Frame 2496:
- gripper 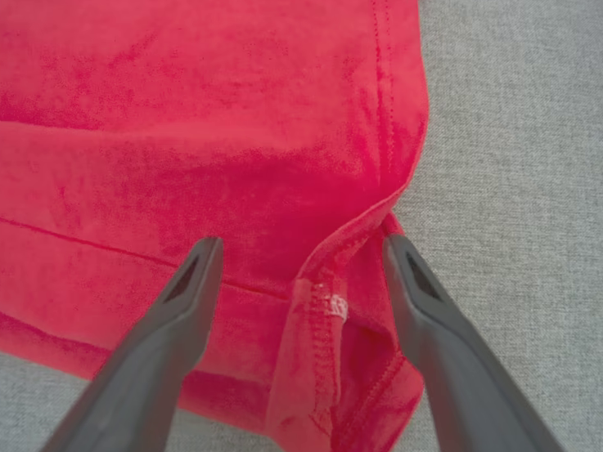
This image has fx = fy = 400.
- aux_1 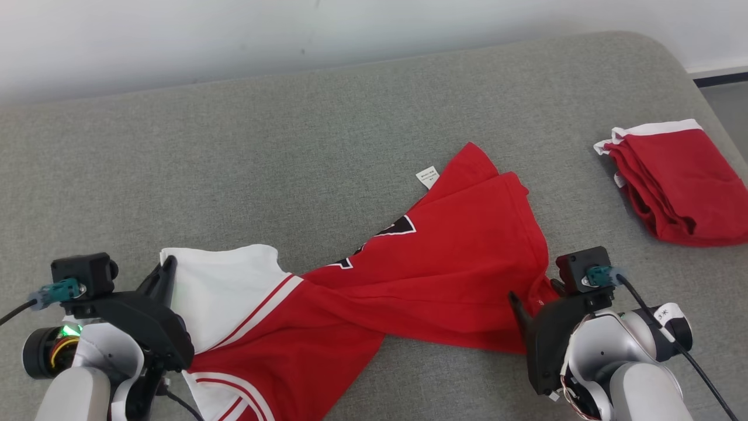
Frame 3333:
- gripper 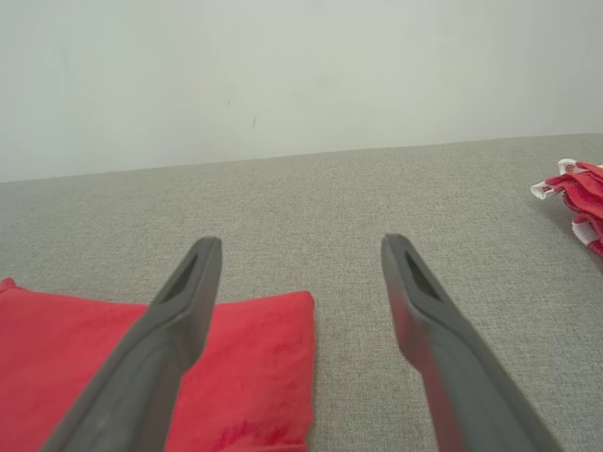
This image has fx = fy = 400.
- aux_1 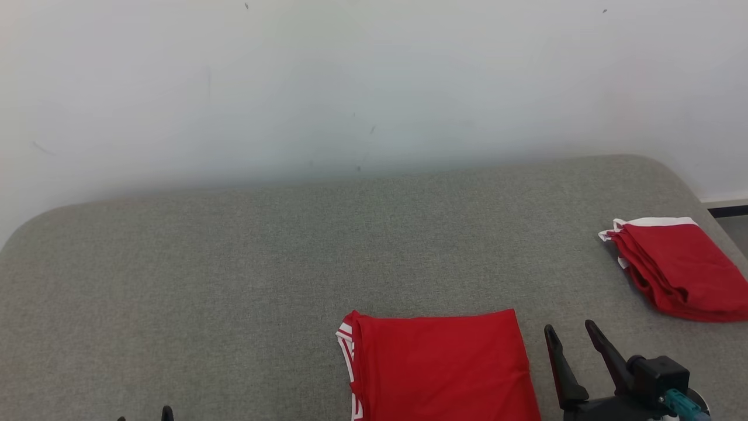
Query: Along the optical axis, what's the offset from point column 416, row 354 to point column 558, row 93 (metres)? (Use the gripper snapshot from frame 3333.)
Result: Approximately 0.463 metres.
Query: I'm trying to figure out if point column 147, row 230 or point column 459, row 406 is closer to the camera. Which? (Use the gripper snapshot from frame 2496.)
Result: Going with point column 459, row 406.
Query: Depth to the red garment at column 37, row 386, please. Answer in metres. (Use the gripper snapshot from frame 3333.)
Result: About 0.192 metres.
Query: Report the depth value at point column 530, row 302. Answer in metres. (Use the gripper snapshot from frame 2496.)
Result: It's roughly 0.147 metres from the lens.
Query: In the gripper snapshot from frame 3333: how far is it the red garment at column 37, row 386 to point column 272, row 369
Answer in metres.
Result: ~0.115 metres
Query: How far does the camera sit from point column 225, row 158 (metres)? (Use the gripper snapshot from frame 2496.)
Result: Close to 0.143 metres.
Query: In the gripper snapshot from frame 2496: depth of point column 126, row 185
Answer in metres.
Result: Around 0.143 metres.
